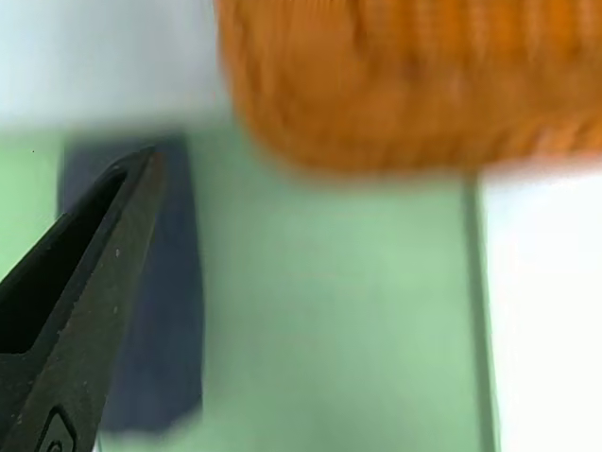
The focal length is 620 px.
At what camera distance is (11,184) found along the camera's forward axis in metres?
0.31

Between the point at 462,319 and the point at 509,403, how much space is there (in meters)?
0.05

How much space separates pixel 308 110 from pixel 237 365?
140 millimetres

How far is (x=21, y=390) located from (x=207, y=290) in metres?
0.22

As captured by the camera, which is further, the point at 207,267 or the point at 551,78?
the point at 207,267

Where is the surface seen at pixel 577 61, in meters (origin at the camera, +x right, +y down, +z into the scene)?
(0.118, -0.070, 0.252)

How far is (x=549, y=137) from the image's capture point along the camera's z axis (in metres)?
0.19

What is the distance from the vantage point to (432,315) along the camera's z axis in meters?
0.28

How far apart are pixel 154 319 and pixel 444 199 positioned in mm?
138

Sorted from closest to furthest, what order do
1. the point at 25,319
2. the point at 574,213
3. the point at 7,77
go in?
the point at 25,319, the point at 574,213, the point at 7,77

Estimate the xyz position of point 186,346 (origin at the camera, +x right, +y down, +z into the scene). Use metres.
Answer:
(-0.047, 0.049, 0.260)

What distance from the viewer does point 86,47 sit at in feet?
1.01

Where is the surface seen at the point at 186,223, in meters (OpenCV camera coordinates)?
(-0.047, -0.001, 0.261)

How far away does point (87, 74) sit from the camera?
308 mm

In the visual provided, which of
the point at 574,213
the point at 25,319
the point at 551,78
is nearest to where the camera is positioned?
the point at 25,319

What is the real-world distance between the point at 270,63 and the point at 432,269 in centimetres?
12.9

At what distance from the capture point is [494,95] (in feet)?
0.74

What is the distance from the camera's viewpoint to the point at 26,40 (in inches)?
12.33

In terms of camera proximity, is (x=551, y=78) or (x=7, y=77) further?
(x=7, y=77)

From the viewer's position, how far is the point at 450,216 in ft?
0.93

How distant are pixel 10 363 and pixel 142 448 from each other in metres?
0.24

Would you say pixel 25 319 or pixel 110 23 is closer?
pixel 25 319

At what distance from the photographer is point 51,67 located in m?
0.31
